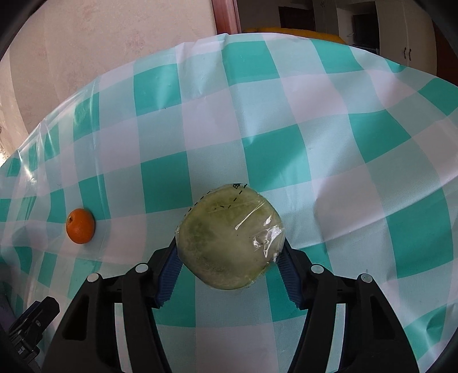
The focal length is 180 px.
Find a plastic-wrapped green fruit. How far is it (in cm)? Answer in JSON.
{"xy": [228, 238], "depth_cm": 9.0}
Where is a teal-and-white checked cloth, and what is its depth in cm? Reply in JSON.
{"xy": [347, 137], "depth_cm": 13.6}
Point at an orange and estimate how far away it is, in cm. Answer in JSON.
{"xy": [80, 225], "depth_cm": 15.1}
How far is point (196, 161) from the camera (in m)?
0.171
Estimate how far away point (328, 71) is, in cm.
14.1
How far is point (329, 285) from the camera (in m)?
0.061
